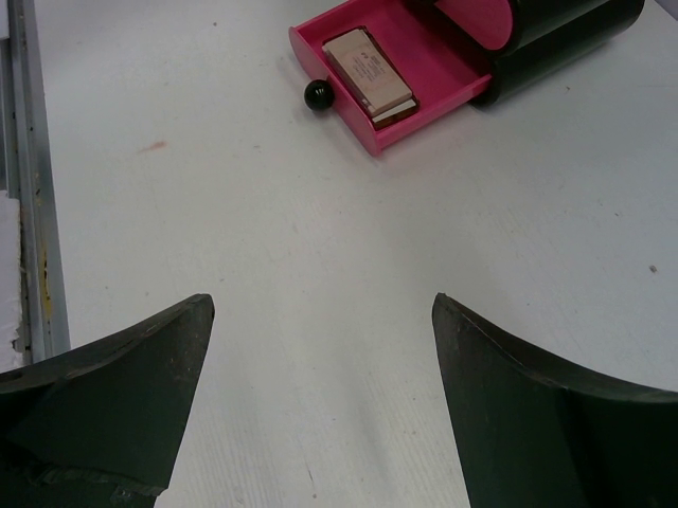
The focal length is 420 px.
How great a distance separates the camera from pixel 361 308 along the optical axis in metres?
0.344

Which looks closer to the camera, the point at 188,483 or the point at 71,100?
the point at 188,483

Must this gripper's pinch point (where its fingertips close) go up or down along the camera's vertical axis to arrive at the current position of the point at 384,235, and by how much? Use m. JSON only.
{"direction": "up", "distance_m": 0.039}

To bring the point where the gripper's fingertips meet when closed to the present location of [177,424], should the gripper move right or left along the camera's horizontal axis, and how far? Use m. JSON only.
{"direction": "left", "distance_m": 0.041}

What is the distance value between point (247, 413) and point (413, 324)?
14.7 cm

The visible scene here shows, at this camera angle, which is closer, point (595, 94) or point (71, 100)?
point (595, 94)

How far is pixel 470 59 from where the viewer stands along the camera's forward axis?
0.417 metres

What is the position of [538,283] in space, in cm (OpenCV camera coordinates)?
(16.8, 1.9, 34.7)

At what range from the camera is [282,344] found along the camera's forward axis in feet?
1.099

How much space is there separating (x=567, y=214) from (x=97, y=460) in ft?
1.294

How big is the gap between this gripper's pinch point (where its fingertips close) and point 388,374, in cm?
19.2

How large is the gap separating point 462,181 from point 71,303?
36.8cm

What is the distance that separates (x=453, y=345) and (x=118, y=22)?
23.06 inches

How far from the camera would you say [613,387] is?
0.231 feet

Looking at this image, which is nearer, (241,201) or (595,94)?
(241,201)

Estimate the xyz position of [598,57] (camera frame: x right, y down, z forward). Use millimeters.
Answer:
(283, -222, 448)

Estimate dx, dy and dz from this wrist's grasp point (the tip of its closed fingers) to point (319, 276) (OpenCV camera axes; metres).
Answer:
(-0.011, -0.002, 0.208)

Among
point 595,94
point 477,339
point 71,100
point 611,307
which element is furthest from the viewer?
point 71,100

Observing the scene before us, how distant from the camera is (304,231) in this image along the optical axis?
377mm

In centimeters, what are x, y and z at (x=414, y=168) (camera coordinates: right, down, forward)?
(7.3, -8.8, 39.9)

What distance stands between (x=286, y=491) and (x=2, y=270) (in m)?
0.317

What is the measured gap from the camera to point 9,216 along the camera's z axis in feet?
1.298

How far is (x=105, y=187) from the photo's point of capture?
0.406 meters

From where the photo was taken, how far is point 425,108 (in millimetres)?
379

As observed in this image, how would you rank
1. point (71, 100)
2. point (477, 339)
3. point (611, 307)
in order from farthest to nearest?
point (71, 100), point (611, 307), point (477, 339)

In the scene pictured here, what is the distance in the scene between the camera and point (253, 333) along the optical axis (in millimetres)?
339
